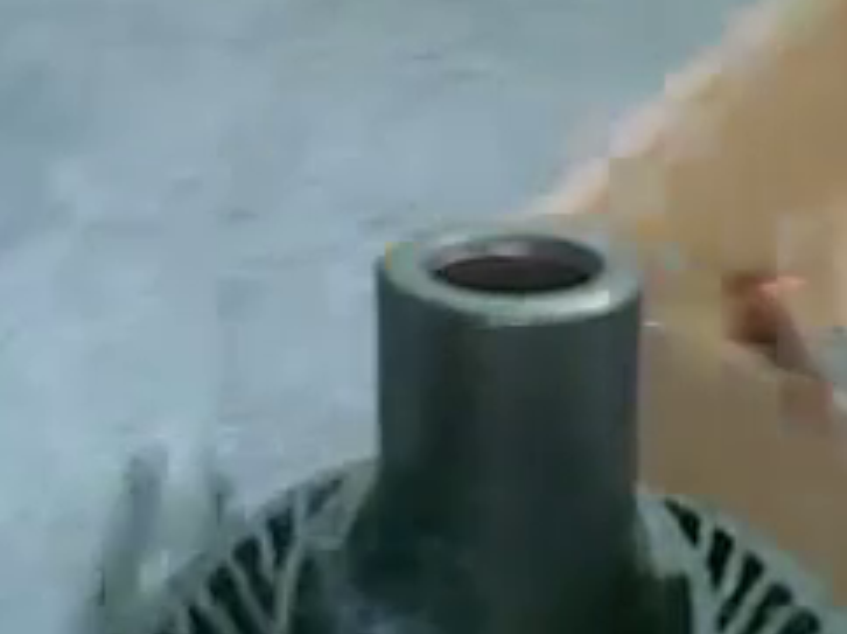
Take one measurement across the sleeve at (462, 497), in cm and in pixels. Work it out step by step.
Actual size ≈ 1.8 cm
Edges: (369, 497), (635, 497)
Size in the image = 635 - 369 = 266 px
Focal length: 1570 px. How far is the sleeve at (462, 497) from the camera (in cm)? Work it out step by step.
Depth = focal length × actual size / size in the image = 1570 × 1.8 / 266 = 10.6 cm
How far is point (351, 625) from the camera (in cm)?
10.9
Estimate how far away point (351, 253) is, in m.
0.321
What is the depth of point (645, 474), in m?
0.246
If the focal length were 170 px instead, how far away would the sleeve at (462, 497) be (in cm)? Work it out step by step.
Depth = focal length × actual size / size in the image = 170 × 1.8 / 266 = 1.2 cm
